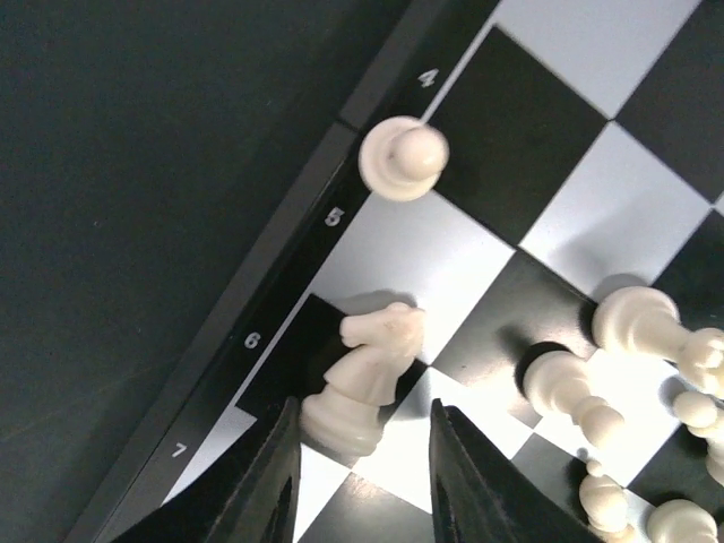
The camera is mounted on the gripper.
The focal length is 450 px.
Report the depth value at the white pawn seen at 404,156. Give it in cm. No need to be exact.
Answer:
7 centimeters
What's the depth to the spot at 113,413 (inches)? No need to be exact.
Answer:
4 inches
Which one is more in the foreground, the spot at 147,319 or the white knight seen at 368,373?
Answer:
the white knight seen at 368,373
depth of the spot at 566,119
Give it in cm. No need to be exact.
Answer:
9 centimeters
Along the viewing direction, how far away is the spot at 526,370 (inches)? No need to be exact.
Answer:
4 inches
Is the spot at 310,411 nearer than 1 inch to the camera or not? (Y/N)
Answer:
N
